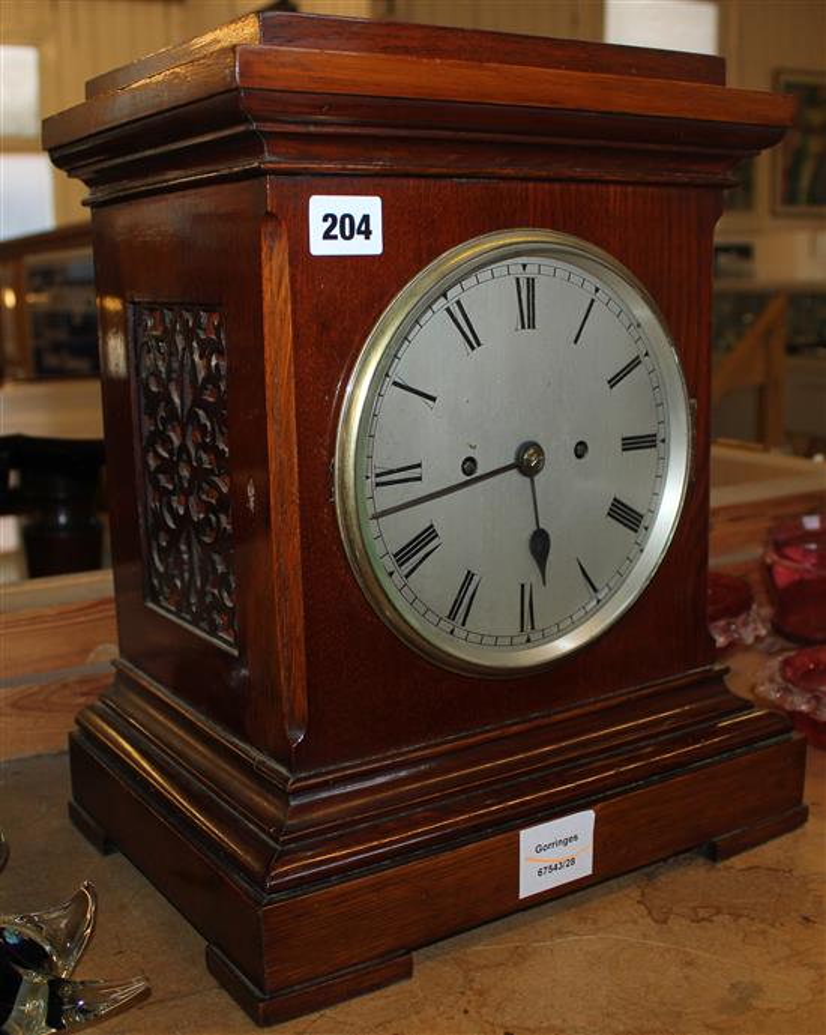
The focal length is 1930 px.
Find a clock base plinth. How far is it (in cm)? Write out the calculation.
Location: (425, 884)
Endpoints: (95, 841), (798, 781)
Size in the image = sqrt((798 - 95)**2 + (841 - 781)**2) = 706 px
Actual size ~ 34.4 cm
Distance = focal length * actual size / size in the image = 1930 * 34.4 / 706 = 94.0 cm
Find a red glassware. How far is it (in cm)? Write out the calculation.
Location: (732, 612)
Endpoints: (718, 571), (745, 645)
Size in the image = sqrt((745 - 718)**2 + (645 - 571)**2) = 79 px
Actual size ~ 5.4 cm
Distance = focal length * actual size / size in the image = 1930 * 5.4 / 79 = 131.9 cm
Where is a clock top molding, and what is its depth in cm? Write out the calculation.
Location: (410, 108)
Endpoints: (44, 126), (789, 108)
Size in the image = sqrt((789 - 44)**2 + (126 - 108)**2) = 745 px
Actual size ~ 34.4 cm
Distance = focal length * actual size / size in the image = 1930 * 34.4 / 745 = 89.1 cm
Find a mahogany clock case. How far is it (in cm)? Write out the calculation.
Location: (248, 519)
Endpoints: (376, 30), (376, 984)
Size in the image = 984 - 30 = 954 px
Actual size ~ 45.9 cm
Distance = focal length * actual size / size in the image = 1930 * 45.9 / 954 = 92.9 cm
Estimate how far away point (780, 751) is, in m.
1.040
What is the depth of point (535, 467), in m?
0.948
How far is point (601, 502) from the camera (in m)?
0.983
